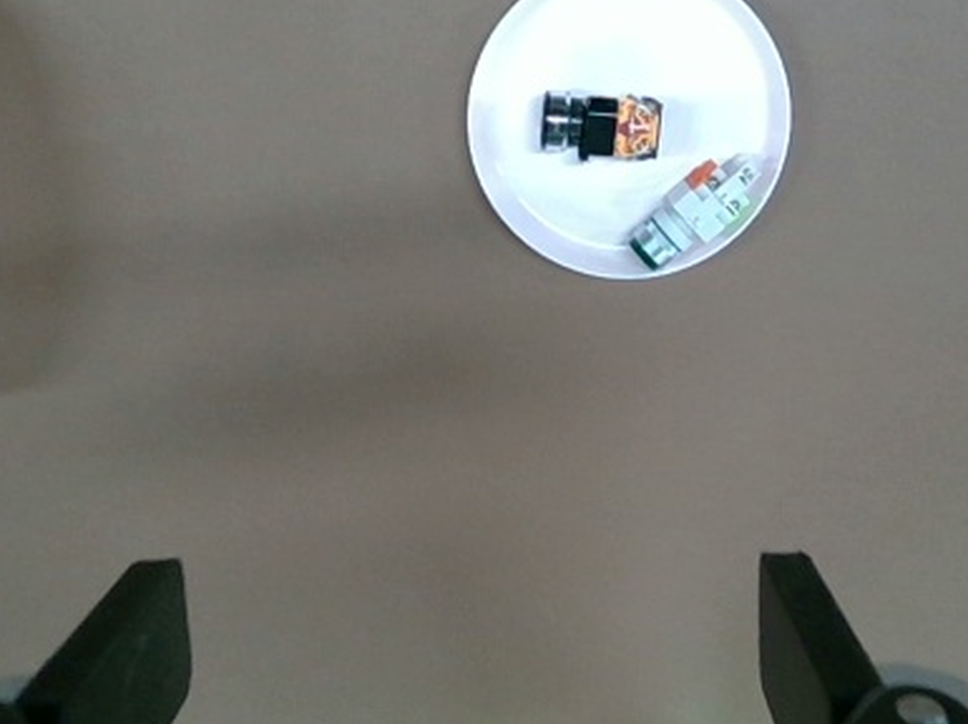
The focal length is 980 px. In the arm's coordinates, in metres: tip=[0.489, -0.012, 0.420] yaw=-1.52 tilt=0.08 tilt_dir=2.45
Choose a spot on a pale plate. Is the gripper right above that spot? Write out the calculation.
Pale plate: pixel (617, 26)
Going straight down, the gripper lands at: (549, 196)
Error right in the picture ≈ 0.040 m
Error up in the picture ≈ 0.099 m
Picture right, in the arm's axes = (cos(yaw), sin(yaw)) = (cos(-1.52), sin(-1.52)) = (0.051, -0.999)
Picture up, in the arm's axes = (-sin(yaw), cos(yaw)) = (0.999, 0.051)
Move = error right × picture right + error up × picture up = 0.040 × (0.051, -0.999) + 0.099 × (0.999, 0.051) = (0.101, -0.035) m
Target = tip + move = (0.489, -0.012) + (0.101, -0.035) = (0.590, -0.047) m
Length of the move = √(0.101² + (-0.035)²) = 0.107 m
Lined up (within 0.02 m)? 0.107 ≥ 0.02, so no
